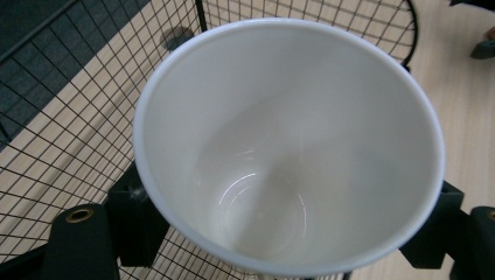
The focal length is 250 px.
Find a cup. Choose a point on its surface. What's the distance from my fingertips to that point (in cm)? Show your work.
Where the fingertips would meet: at (269, 156), depth ≈ 11.4 cm
Cup: at (288, 145), depth ≈ 10.6 cm
Forward = object depth - fingertip depth = 10.6 - 11.4 = -0.8 cm
Right of the fingertips ≈ 0.8 cm
Down from the fingertips ≈ -0.5 cm
Total distance = √(forward² + right² + down²) = √((-0.8)² + 0.8² + (-0.5)²) = 1.2 cm
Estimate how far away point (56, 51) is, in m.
1.018
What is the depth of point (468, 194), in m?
0.261
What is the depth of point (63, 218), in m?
0.061
